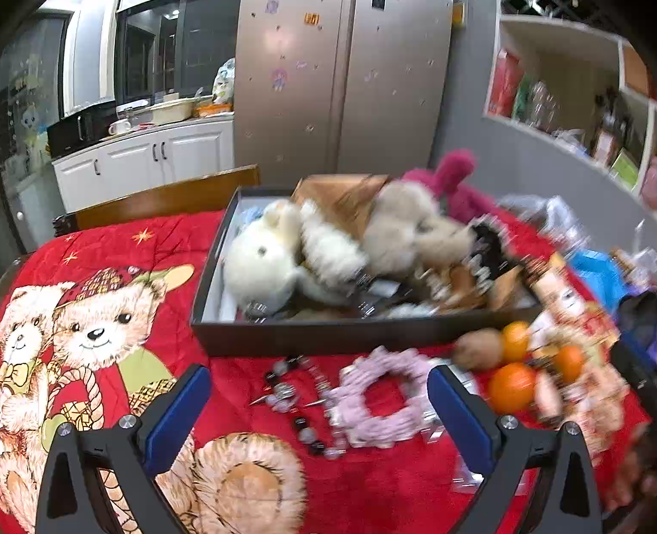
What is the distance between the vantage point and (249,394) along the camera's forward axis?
0.150m

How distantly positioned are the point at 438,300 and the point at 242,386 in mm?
162

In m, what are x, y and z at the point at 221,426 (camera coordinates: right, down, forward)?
(-0.065, 0.096, 0.128)

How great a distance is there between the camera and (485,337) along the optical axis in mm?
171

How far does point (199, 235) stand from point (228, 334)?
0.588 feet

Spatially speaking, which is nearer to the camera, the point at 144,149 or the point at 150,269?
the point at 150,269

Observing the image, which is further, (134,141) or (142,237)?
(134,141)

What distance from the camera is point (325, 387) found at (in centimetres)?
16.0

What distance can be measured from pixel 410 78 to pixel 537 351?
1.137m

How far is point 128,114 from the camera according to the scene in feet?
3.626

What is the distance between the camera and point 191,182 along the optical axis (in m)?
0.435

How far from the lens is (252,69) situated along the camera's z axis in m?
0.762

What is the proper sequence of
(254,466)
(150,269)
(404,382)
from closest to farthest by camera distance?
(254,466) → (404,382) → (150,269)

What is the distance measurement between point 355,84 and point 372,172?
16.24 inches

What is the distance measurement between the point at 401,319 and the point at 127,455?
160 mm

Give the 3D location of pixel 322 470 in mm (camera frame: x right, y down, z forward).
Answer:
(-2, 115, 116)

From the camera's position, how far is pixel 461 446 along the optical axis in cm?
6.7

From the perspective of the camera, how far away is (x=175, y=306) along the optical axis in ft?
0.650

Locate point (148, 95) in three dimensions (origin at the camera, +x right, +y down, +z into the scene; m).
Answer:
(-1.254, -1.268, 1.240)

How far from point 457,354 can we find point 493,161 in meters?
0.989

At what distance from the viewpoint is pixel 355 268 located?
0.519 feet

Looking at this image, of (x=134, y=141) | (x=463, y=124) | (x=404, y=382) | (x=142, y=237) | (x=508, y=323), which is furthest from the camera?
(x=134, y=141)

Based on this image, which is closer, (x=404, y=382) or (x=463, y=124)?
(x=404, y=382)
